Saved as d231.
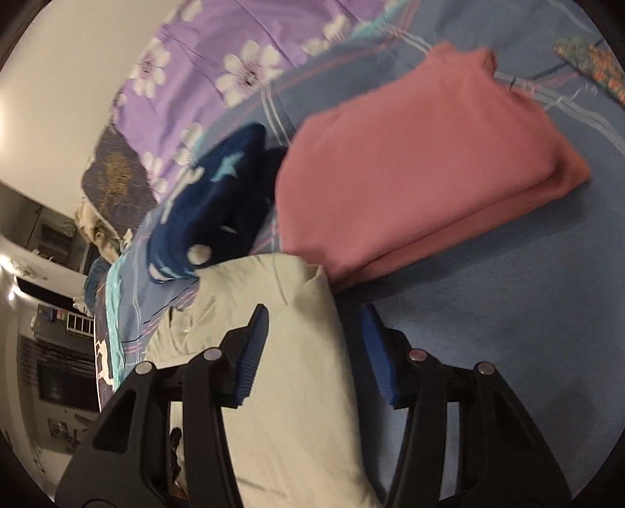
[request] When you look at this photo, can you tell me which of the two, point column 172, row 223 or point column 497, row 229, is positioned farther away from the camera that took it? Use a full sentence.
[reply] Comparing point column 172, row 223 with point column 497, row 229, the object at greater depth is point column 172, row 223.
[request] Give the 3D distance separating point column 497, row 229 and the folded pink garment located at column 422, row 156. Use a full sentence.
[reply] The folded pink garment located at column 422, row 156 lies at a distance from point column 497, row 229 of about 6.1 cm.
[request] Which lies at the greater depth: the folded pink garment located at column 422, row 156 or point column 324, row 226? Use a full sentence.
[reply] Between the folded pink garment located at column 422, row 156 and point column 324, row 226, the more distant from the lens is point column 324, row 226.
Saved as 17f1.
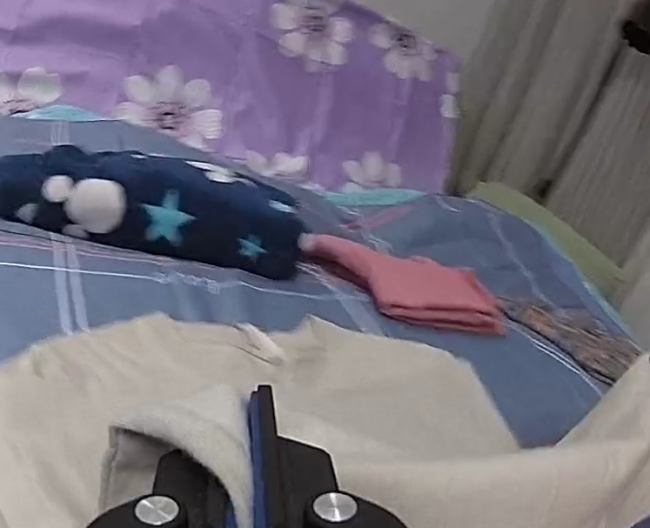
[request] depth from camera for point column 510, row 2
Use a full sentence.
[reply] From where the picture was taken, point column 510, row 2 is about 173.3 cm away.
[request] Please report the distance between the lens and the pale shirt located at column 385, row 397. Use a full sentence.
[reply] The pale shirt located at column 385, row 397 lies at roughly 44.5 cm from the camera.
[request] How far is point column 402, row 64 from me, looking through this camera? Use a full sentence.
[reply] The camera is separated from point column 402, row 64 by 146.9 cm.
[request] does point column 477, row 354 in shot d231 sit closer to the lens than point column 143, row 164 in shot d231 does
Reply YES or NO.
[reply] YES
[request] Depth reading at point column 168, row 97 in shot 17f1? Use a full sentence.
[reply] From where the picture was taken, point column 168, row 97 in shot 17f1 is about 108.2 cm away.
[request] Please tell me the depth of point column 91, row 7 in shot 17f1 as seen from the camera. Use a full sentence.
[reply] Seen from the camera, point column 91, row 7 in shot 17f1 lies at a depth of 96.1 cm.
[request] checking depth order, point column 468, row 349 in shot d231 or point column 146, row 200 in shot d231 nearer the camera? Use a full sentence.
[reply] Looking at point column 468, row 349 in shot d231 and point column 146, row 200 in shot d231, the camera sits closer to point column 468, row 349 in shot d231.
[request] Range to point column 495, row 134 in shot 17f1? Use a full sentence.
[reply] The estimated depth of point column 495, row 134 in shot 17f1 from the camera is 177.7 cm.
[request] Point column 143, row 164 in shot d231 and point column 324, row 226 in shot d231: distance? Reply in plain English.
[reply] Straight-line distance, point column 143, row 164 in shot d231 to point column 324, row 226 in shot d231: 102.9 cm.
